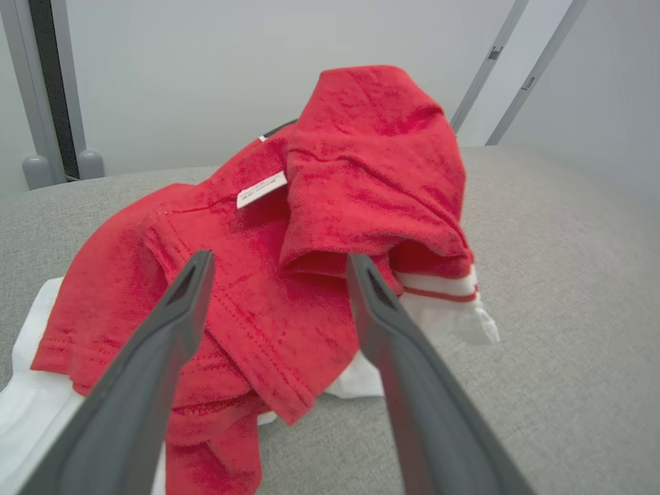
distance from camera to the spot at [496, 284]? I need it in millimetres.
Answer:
I'd estimate 350mm.
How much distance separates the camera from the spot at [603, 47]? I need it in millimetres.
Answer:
About 845mm.
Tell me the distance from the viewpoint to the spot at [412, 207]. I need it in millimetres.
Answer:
Estimated at 134mm.
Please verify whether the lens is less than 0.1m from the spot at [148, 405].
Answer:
Yes.
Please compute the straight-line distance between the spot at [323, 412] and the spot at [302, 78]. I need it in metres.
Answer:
roughly 0.654m
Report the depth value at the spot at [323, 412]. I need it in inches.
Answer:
Maybe 8.1in.
